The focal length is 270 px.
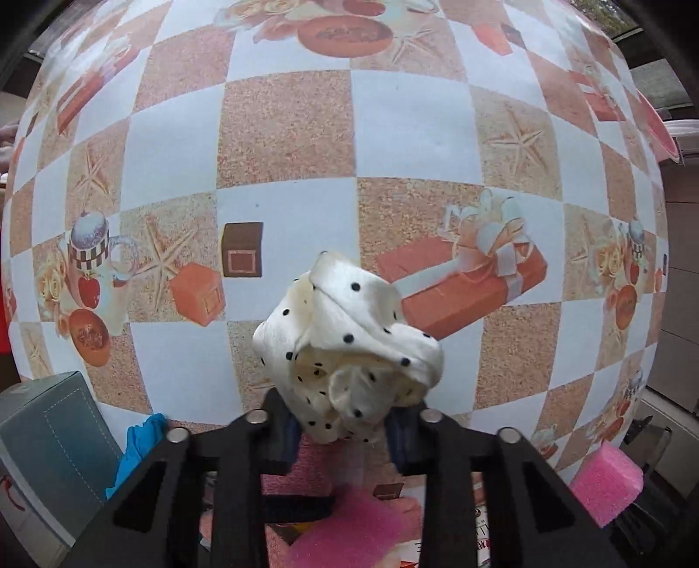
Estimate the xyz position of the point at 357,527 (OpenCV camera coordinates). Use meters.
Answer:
(0.008, 0.127, 0.108)

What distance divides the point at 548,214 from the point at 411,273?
97 millimetres

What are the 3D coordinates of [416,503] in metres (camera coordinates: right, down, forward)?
(0.051, 0.143, 0.142)

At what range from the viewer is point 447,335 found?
0.419 feet

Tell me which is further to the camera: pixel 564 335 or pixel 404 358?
pixel 564 335

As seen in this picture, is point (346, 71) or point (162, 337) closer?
point (346, 71)

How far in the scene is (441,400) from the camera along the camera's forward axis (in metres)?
0.135

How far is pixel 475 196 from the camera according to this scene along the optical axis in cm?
11.5

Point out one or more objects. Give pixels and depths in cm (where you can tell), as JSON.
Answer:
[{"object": "cream polka-dot scrunchie", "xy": [350, 350], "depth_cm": 7.4}, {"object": "pink basin", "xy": [660, 127]}, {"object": "grey box", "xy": [53, 446]}]

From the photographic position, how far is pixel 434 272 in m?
0.121

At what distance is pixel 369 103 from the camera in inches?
4.09

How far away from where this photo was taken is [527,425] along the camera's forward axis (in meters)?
0.145

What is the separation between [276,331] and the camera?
8.9cm

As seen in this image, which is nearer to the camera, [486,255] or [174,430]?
[174,430]

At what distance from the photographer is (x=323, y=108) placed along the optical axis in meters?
0.104

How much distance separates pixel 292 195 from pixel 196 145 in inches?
2.33

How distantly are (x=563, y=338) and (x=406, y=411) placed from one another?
0.447 feet

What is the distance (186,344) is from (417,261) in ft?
0.405
